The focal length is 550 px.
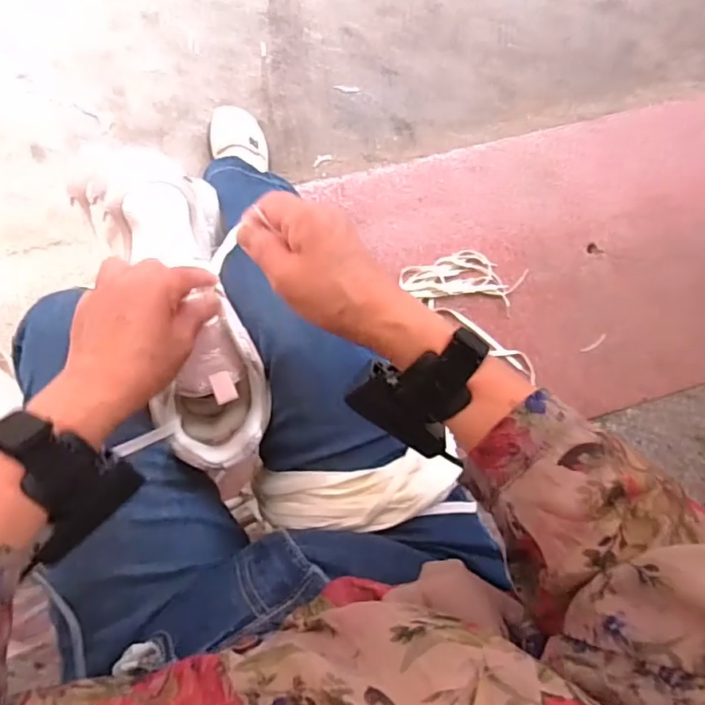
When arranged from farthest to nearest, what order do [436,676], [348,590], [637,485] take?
[348,590]
[637,485]
[436,676]

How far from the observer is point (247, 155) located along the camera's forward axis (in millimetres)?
814

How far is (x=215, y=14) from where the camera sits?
91.1 centimetres

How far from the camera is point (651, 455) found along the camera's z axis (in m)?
0.994

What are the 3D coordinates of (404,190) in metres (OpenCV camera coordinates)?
(0.087, -0.269, 0.916)

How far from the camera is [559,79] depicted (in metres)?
0.994

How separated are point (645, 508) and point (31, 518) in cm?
30.2

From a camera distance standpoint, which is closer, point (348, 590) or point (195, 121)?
point (348, 590)

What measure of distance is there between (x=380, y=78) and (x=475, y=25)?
20.7 cm

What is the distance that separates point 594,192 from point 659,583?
2.902 feet

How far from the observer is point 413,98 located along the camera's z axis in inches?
37.56

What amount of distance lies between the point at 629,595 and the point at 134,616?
33.2 cm

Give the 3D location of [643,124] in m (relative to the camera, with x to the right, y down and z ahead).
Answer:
(0.511, -0.401, 0.969)

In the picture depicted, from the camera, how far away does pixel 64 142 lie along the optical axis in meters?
0.861

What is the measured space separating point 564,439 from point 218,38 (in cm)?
90.1

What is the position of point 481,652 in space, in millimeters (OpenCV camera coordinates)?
(52, 121, 221)

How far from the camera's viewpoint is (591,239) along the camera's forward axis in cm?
97.2

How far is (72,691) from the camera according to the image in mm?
255

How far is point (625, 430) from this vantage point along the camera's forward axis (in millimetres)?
976

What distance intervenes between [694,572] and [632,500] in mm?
44

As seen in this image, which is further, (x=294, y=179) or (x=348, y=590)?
(x=294, y=179)

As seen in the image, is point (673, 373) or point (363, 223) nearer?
point (363, 223)

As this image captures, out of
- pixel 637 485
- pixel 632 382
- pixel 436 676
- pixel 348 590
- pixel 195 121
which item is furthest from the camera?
pixel 632 382
